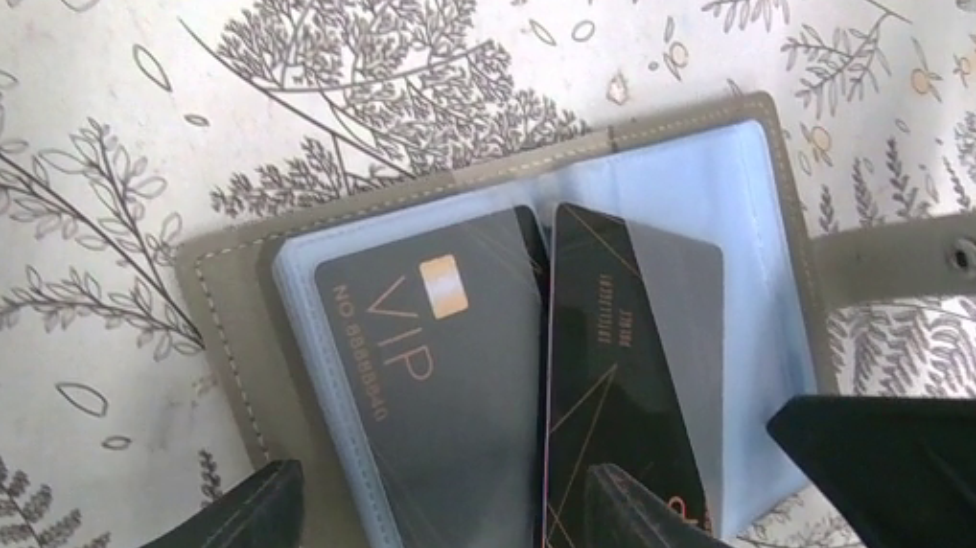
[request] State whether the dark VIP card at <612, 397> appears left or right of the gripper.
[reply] Right, I think.
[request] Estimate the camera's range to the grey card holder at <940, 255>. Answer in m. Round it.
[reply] Somewhere near 0.19 m.
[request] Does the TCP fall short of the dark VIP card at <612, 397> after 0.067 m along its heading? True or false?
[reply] False.
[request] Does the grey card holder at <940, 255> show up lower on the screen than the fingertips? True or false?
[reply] False.
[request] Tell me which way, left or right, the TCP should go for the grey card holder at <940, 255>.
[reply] Right!
